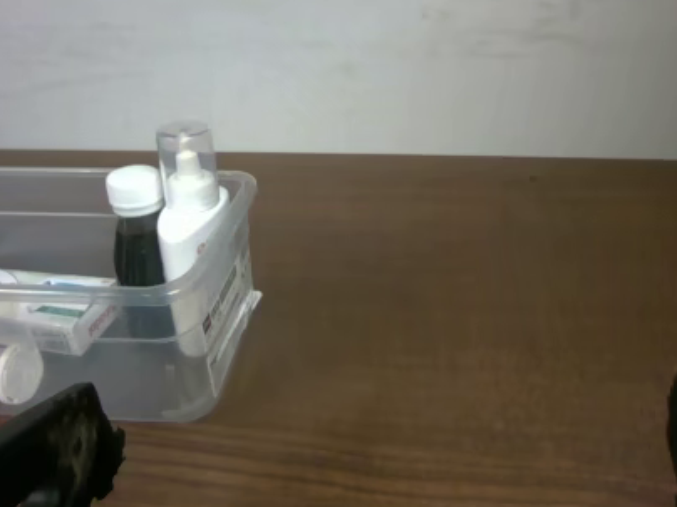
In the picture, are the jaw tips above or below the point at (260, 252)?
below
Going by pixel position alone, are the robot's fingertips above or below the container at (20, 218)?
below
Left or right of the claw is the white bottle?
left
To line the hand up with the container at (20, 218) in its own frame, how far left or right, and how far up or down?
0.248 m to the left, 0.093 m down
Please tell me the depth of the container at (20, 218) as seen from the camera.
0.388 m
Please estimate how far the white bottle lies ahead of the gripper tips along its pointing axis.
0.218 m
